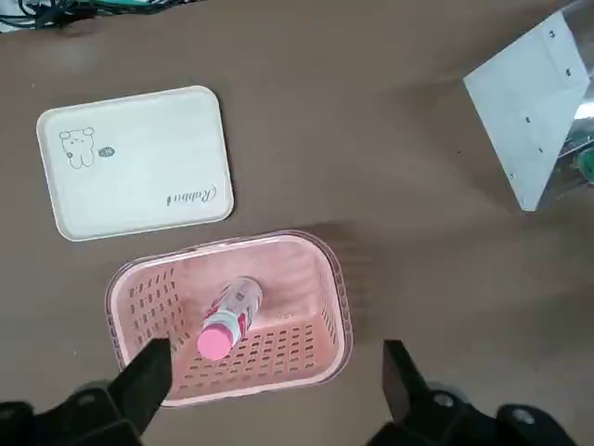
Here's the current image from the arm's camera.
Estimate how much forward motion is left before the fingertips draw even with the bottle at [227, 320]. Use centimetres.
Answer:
Something like 27.5 cm.
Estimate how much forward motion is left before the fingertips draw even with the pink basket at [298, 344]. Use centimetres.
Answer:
Something like 37.0 cm.
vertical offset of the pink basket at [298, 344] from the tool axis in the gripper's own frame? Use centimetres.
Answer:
You'd move 17.3 cm down.
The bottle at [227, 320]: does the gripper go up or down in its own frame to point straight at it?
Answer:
Move down.
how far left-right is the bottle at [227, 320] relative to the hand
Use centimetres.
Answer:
Best guess: 8.4 cm left.
